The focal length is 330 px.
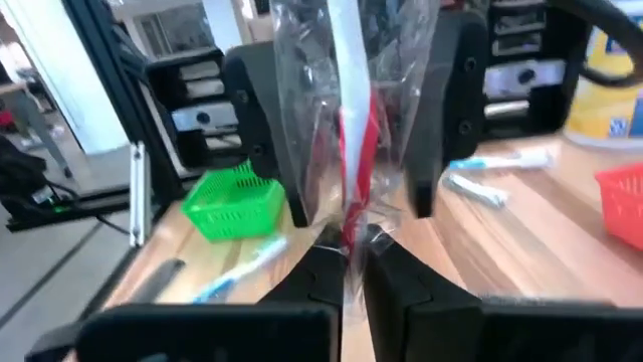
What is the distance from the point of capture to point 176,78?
0.146 metres

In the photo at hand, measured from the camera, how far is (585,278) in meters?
0.265

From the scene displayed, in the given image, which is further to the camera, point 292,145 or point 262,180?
point 262,180

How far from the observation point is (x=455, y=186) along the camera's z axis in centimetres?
41.6

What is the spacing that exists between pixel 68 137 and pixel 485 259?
183.55 inches

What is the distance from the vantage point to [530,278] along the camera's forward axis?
0.275 metres

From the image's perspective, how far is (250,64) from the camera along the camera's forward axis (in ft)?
0.403

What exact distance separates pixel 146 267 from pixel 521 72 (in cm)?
41.9

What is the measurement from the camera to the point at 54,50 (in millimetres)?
3083

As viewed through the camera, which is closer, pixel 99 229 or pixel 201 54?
pixel 201 54

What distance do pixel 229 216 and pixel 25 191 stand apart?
15.34 inches

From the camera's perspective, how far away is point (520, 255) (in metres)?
0.298

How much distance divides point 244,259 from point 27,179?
42.1 centimetres

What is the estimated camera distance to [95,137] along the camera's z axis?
139.24 inches

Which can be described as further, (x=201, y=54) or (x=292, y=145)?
(x=201, y=54)

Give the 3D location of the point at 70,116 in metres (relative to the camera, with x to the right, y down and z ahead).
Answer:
(-2.626, -0.696, 3.388)

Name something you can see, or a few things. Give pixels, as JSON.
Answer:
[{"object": "stick", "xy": [351, 111]}]

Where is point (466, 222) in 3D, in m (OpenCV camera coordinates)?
(0.157, 0.043, 0.354)
